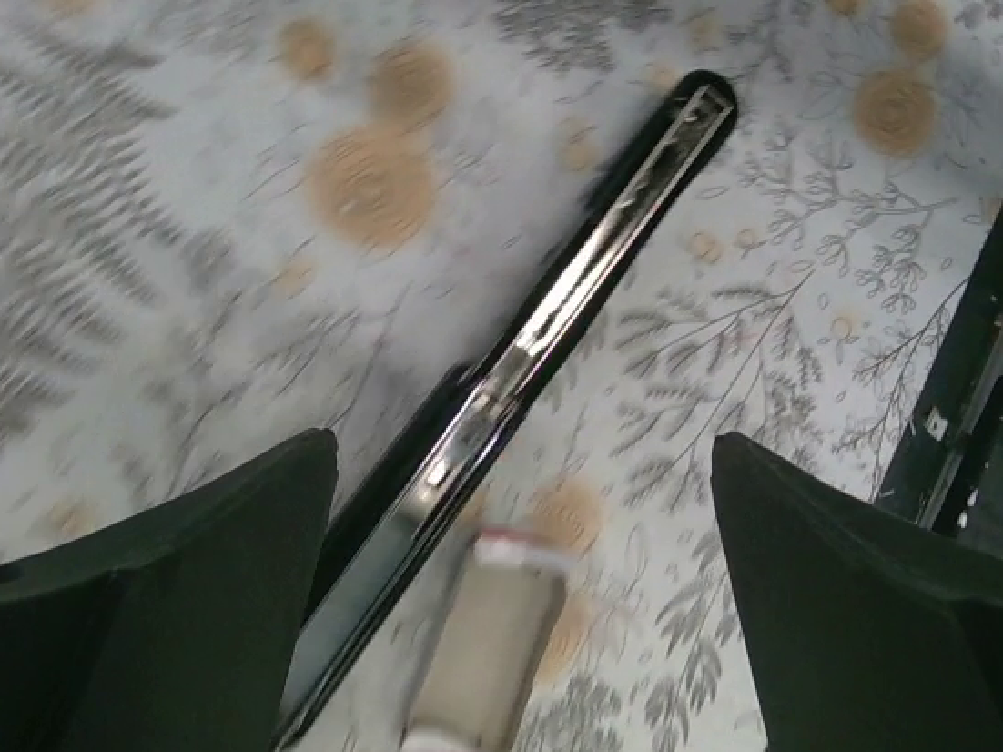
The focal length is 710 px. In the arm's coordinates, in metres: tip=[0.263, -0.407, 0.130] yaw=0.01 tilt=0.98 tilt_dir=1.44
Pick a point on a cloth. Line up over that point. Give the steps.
Cloth: at (275, 150)
Where the gripper would land: (465, 434)
Gap right in the picture ≈ -0.068 m
Gap up in the picture ≈ 0.101 m
Picture right, in the arm's axes = (cos(yaw), sin(yaw)) = (cos(0.01), sin(0.01)) = (1.000, 0.010)
Picture up, in the arm's axes = (-sin(yaw), cos(yaw)) = (-0.010, 1.000)
Move = gap right × picture right + gap up × picture up = -0.068 × (1.000, 0.010) + 0.101 × (-0.010, 1.000) = (-0.069, 0.100) m
New position = tip + move = (0.263, -0.407) + (-0.069, 0.100) = (0.194, -0.307) m
Distance to move = √((-0.069)² + 0.100²) = 0.121 m
Lined up already (within 0.02 m)? 0.121 ≥ 0.02, so no
